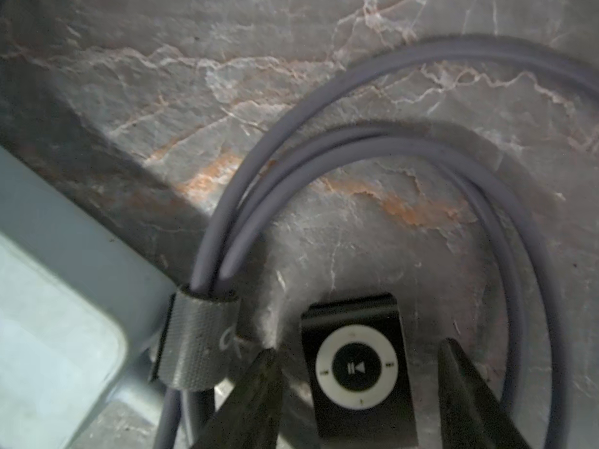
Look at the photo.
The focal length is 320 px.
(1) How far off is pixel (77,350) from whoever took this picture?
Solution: 0.089 metres or so.
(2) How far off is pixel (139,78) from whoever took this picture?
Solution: 0.101 metres or so.
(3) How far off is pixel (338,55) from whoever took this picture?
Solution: 0.087 metres or so.
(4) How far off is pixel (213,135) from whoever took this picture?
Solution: 0.100 metres or so.
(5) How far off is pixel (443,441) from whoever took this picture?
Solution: 0.064 metres or so.
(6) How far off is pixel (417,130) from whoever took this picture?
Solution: 0.087 metres or so.
